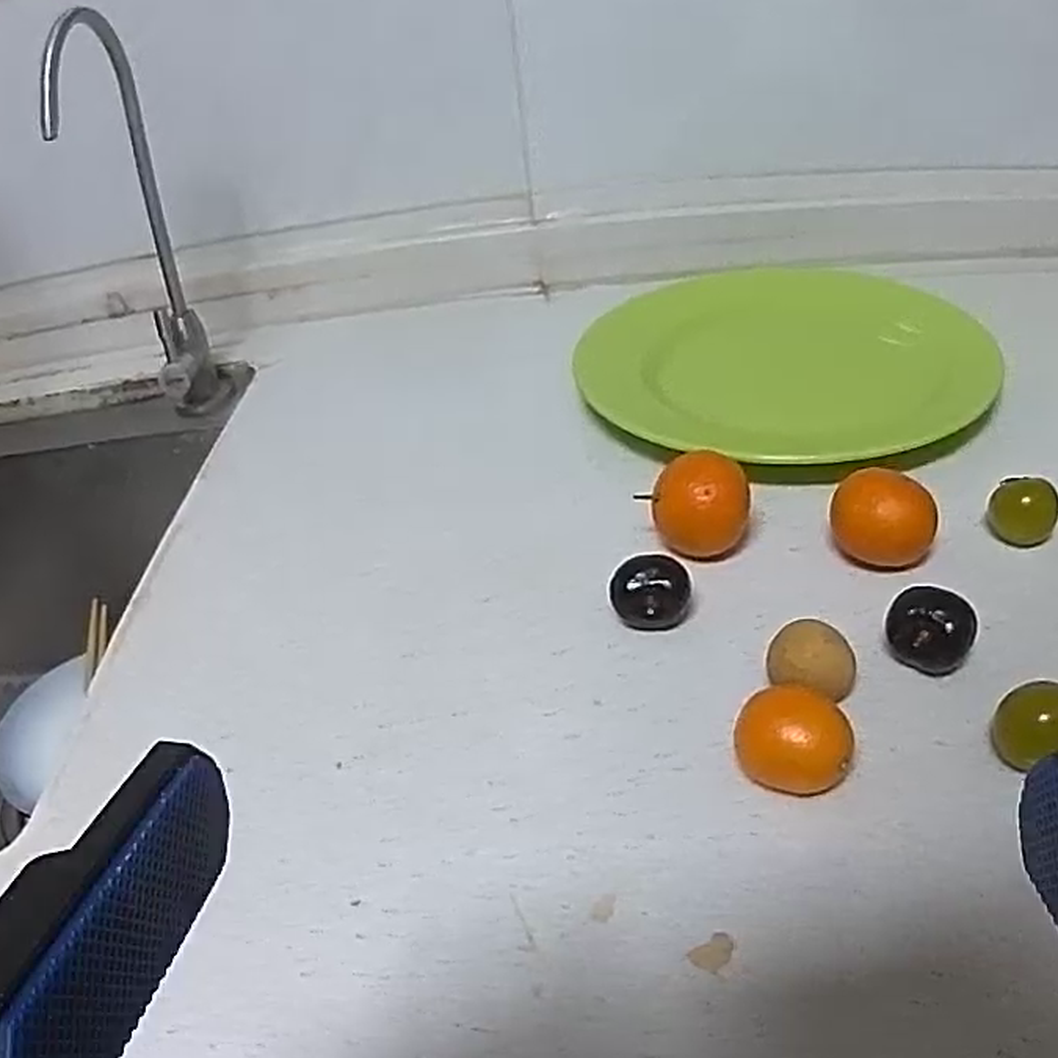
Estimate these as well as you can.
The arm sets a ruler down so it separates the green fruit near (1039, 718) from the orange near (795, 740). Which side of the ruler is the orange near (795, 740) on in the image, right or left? Left.
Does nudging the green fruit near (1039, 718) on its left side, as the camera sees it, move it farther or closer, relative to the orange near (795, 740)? Farther.
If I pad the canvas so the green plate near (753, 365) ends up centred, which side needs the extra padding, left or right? Right.
